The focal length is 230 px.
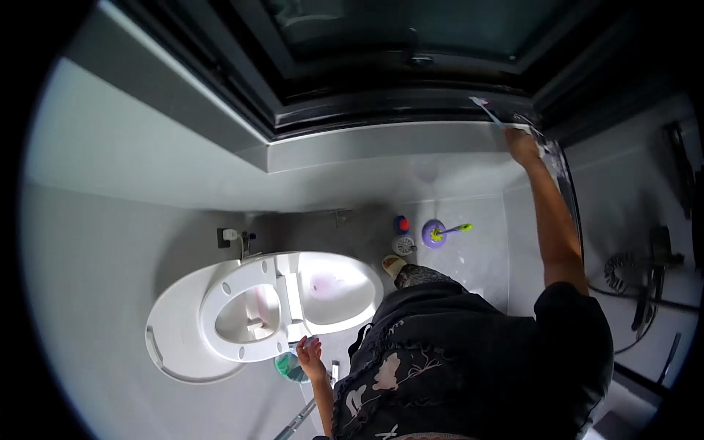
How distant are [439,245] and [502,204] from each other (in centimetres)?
51.2

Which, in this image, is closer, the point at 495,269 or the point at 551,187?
the point at 551,187

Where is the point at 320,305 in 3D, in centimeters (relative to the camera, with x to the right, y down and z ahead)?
(-23.8, 42.8, 108.4)

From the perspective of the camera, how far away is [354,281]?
3.849ft

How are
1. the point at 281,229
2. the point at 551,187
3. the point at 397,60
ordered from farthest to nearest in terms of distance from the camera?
the point at 281,229, the point at 397,60, the point at 551,187

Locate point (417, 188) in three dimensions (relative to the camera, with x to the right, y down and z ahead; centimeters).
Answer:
(29.2, -18.9, 127.4)

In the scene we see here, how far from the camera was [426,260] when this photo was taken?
1.337 m

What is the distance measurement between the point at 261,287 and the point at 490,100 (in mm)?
1034

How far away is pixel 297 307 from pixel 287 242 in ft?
1.651

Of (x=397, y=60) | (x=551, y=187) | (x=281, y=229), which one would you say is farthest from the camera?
(x=281, y=229)

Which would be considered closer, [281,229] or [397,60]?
[397,60]

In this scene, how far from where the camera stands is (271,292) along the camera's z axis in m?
0.863

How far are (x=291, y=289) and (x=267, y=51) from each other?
2.895 feet

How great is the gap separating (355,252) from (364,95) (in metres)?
1.031

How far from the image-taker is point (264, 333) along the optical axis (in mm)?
816

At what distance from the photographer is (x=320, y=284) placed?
3.737ft

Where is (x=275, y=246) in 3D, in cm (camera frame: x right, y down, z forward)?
(-55.3, 15.0, 128.1)

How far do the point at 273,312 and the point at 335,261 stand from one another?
1.395 feet

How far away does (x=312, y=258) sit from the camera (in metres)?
1.128

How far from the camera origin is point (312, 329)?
949 mm

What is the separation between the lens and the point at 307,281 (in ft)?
3.682

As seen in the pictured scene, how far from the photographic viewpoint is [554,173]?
1.344 ft
